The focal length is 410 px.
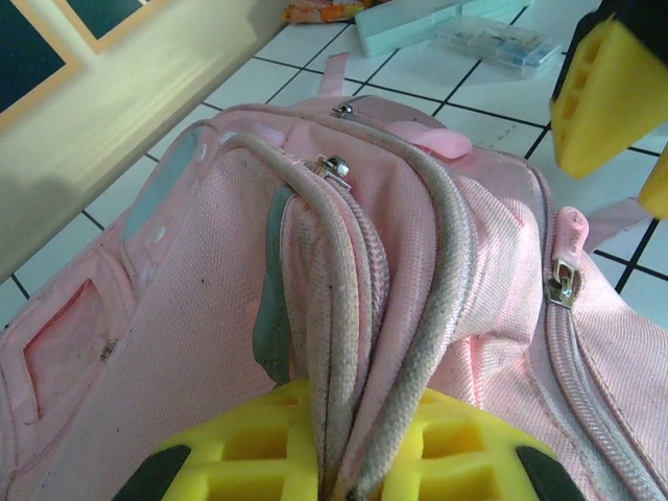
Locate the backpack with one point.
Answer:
(188, 313)

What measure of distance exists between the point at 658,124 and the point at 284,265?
0.631 ft

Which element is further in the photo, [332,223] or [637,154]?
[637,154]

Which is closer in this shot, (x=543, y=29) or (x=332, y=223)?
(x=332, y=223)

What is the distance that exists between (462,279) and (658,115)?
0.174 m

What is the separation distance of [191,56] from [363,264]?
562 mm

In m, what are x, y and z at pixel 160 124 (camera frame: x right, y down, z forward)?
(-0.225, -0.168, 0.538)

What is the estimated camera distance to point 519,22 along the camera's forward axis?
0.437 meters

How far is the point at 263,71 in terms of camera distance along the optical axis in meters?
0.535

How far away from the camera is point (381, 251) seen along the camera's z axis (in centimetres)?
8.1

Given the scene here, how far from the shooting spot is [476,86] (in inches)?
15.86

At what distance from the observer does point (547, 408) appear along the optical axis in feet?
0.429

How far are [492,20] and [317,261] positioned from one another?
459 mm

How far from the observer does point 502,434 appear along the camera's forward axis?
0.206ft

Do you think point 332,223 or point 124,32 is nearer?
point 332,223

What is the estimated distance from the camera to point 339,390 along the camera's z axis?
0.213ft

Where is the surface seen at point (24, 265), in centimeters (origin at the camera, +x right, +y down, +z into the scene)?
(-34.3, 1.4, 45.6)

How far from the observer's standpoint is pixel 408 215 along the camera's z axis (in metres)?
0.086
